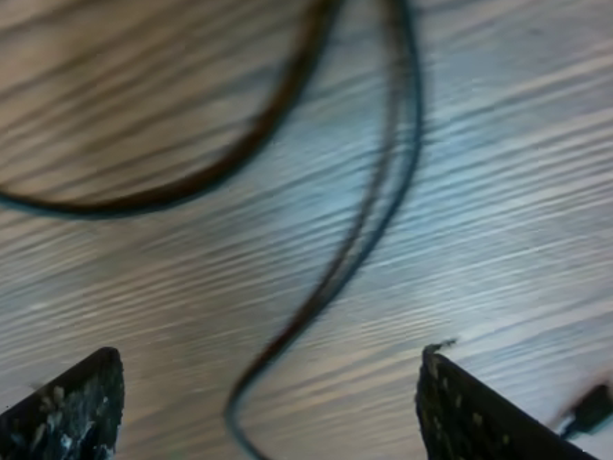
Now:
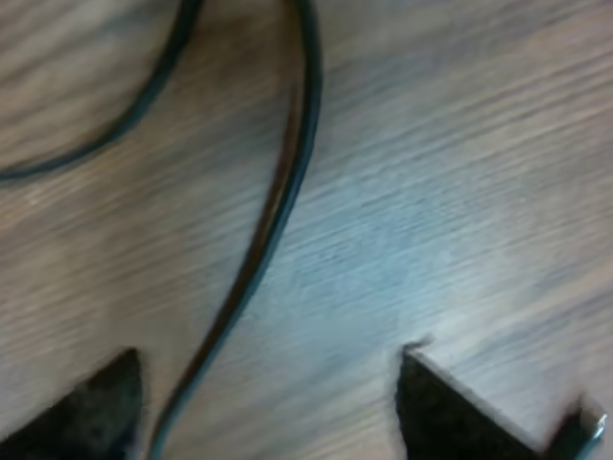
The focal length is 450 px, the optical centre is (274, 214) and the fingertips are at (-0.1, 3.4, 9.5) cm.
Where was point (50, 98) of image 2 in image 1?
[164, 146]
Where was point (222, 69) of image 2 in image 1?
[329, 120]
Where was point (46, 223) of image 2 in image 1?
[154, 240]
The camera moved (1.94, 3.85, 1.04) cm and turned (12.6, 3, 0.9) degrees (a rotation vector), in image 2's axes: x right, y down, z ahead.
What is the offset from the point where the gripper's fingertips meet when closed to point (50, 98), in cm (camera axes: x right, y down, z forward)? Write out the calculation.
Same point in image 1: (164, 146)
Lens distortion: small
Without the rotation = (164, 146) rotated by (-12.6, -3, -0.9) degrees = (139, 247)
Shift in y = 247 - 98 = 149 px
Pixels from centre = 247 - 214 = 33 px
Depth = (focal length · move down - pixels from centre · move ahead) / shift = (450 · 3.85 - 33 · 1.04) / 149 = (1732.5 - 34.32) / 149 = 1698.18 / 149 = 11.4 cm
Right of the camera = (x - centre x) · depth / focal length = (50 - 274) · 11.4 / 450 = -5.7 cm
Down from the camera = (y - centre y) · depth / focal length = (98 - 214) · 11.4 / 450 = -2.9 cm
From the fingertips = (right, down, depth) - fingertips = (-5.7, -2.9, 11.4) - (-0.1, 3.4, 9.5) = (-5.6, -6.3, 1.9) cm
Between the fingers? no
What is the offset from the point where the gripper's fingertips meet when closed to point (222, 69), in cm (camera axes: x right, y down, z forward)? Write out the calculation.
Same point in image 1: (329, 120)
Lens distortion: small
Without the rotation = (329, 120) rotated by (-12.6, -3, -0.9) degrees = (304, 220)
Shift in y = 220 - 69 = 151 px
Pixels from centre = 220 - 214 = 6 px
Depth = (focal length · move down - pixels from centre · move ahead) / shift = (450 · 3.85 - 6 · 1.04) / 151 = (1732.5 - 6.24) / 151 = 1726.26 / 151 = 11.4 cm
Right of the camera = (x - centre x) · depth / focal length = (222 - 274) · 11.4 / 450 = -1.3 cm
Down from the camera = (y - centre y) · depth / focal length = (69 - 214) · 11.4 / 450 = -3.7 cm
From the fingertips = (right, down, depth) - fingertips = (-1.3, -3.7, 11.4) - (-0.1, 3.4, 9.5) = (-1.2, -7.1, 1.9) cm
Between the fingers? no
